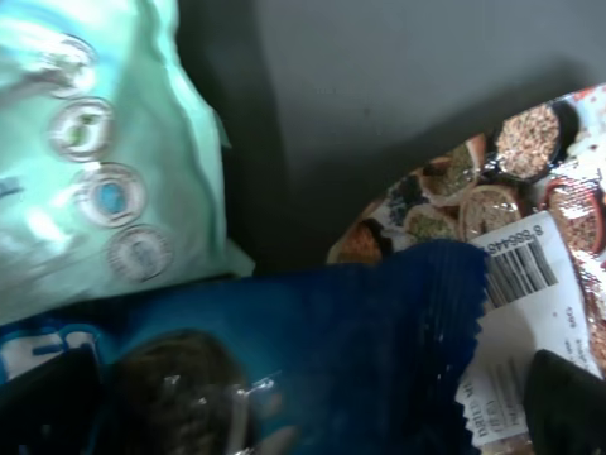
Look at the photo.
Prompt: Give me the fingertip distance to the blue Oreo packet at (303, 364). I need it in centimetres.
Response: About 1.4 centimetres

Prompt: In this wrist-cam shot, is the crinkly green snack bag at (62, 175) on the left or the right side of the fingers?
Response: Left

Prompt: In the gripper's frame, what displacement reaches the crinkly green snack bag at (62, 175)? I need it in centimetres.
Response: Left 5.4 centimetres, up 4.2 centimetres and forward 1.8 centimetres

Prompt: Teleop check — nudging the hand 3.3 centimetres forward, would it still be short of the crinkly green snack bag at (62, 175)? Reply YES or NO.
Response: NO

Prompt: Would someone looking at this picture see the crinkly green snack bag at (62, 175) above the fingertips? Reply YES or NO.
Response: YES

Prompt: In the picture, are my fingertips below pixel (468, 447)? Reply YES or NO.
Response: NO

